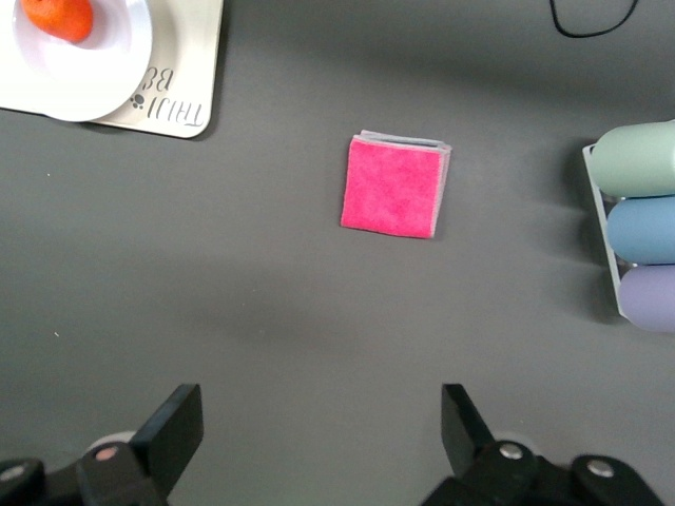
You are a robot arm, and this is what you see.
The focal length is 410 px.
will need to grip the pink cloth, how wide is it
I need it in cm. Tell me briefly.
Looks like 12.1 centimetres.

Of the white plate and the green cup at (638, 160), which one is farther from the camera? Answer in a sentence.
That would be the white plate.

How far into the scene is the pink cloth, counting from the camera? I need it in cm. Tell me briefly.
Approximately 51.6 centimetres.

